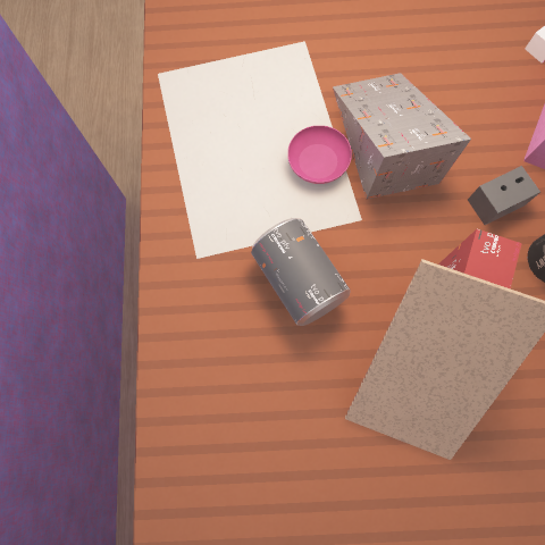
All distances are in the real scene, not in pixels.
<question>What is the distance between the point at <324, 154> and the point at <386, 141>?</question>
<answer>11.5 centimeters</answer>
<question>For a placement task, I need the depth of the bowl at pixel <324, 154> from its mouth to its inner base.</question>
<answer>2.1 centimeters</answer>
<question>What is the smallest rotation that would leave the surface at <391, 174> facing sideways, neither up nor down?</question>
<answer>0°</answer>
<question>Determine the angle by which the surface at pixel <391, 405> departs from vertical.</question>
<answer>41°</answer>
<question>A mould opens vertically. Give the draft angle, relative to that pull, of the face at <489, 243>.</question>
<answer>90°</answer>
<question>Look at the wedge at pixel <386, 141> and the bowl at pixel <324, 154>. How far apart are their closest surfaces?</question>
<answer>0.7 centimeters</answer>
